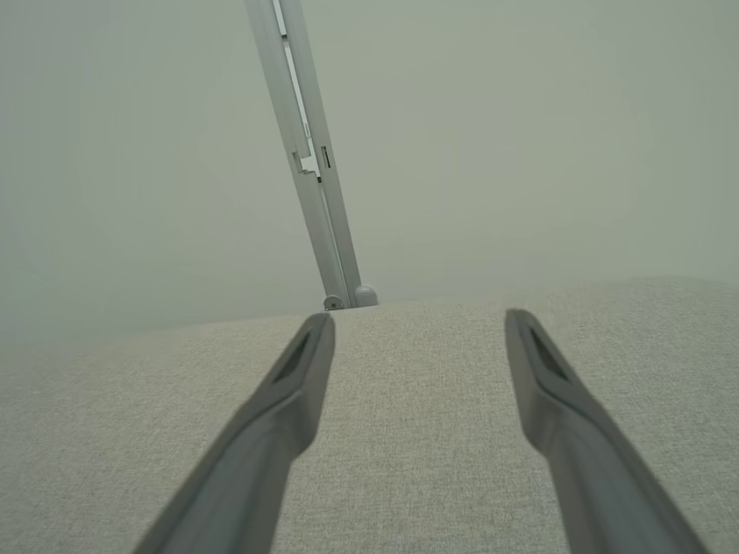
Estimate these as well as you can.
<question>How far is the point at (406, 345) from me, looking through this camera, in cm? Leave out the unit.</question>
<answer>38.6</answer>
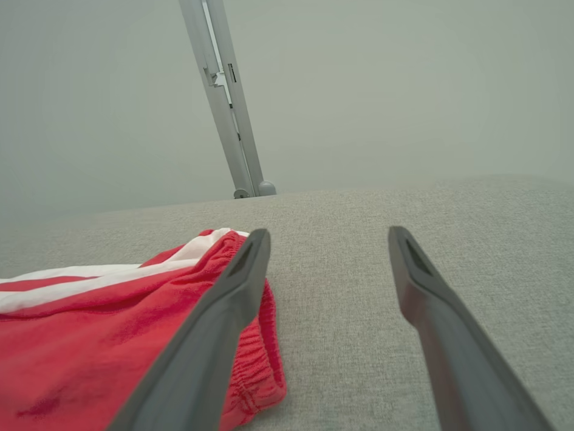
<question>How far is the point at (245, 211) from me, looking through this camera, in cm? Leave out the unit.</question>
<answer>36.5</answer>
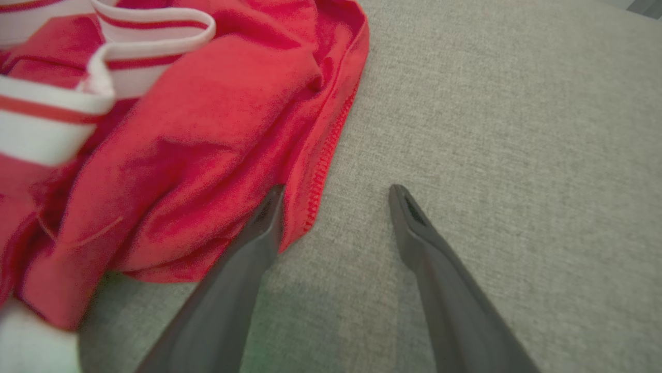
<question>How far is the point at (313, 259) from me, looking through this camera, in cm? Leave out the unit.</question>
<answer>9.7</answer>
